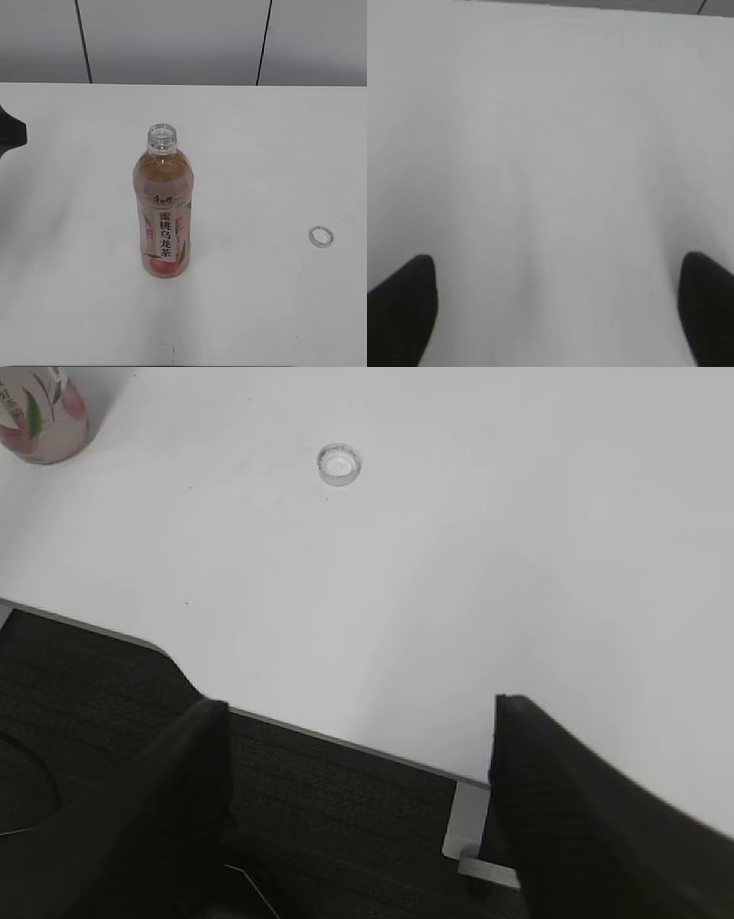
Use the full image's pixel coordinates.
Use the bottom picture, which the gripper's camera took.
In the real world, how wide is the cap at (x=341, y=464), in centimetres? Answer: About 3.2 cm
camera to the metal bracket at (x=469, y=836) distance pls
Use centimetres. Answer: About 93.3 cm
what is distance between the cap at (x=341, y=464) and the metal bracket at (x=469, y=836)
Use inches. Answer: About 28.5 in
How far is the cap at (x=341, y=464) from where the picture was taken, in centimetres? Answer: About 41.2 cm
